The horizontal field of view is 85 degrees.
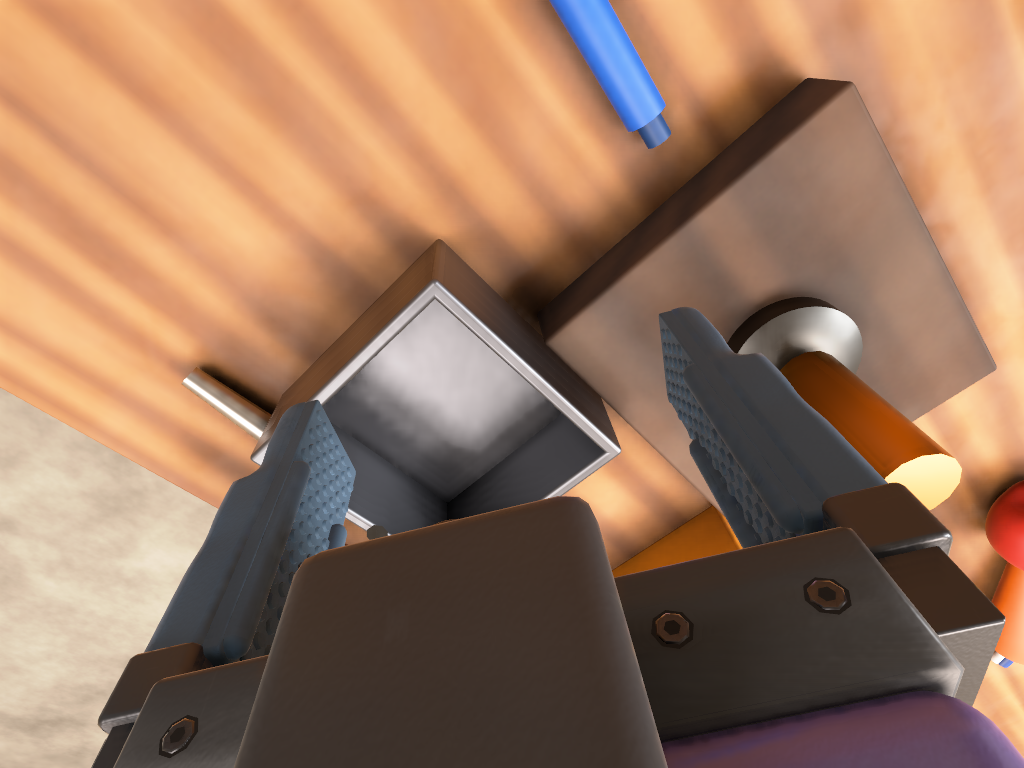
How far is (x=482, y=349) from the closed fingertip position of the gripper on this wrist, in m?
0.102

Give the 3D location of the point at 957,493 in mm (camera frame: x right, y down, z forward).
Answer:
(271, 67, 338)

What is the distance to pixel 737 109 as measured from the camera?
216 mm

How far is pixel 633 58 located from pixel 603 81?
12mm

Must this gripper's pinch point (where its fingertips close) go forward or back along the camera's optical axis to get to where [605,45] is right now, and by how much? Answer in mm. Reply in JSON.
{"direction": "forward", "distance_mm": 30}

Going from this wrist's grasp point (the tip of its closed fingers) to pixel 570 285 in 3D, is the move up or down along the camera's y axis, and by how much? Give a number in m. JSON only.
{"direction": "up", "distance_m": 0.047}

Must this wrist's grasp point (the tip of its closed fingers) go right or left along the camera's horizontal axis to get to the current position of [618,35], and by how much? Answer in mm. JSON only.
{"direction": "right", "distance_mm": 40}

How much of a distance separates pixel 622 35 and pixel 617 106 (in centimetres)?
2.2

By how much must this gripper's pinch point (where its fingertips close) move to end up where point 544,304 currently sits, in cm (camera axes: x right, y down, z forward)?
(1.9, -4.0, 9.4)

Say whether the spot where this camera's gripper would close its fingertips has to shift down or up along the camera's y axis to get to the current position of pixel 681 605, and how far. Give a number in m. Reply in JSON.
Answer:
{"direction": "down", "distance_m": 0.023}

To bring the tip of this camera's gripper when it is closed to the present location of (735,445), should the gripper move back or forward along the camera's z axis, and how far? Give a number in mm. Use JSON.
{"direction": "back", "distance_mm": 56}

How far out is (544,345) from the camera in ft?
0.824

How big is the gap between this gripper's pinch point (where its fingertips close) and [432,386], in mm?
113

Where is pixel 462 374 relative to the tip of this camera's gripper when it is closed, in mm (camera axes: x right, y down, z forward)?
(-19, -8, 106)

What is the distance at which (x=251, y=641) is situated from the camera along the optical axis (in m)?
0.094

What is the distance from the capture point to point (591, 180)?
226 millimetres

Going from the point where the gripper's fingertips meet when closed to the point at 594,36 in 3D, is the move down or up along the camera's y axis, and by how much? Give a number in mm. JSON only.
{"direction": "up", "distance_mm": 121}

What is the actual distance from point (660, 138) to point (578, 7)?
53 mm

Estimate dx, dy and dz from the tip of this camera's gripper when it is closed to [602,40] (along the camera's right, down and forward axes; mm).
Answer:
(35, -120, 29)

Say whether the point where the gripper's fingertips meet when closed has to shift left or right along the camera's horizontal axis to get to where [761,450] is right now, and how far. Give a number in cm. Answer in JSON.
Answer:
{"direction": "right", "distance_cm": 4.8}
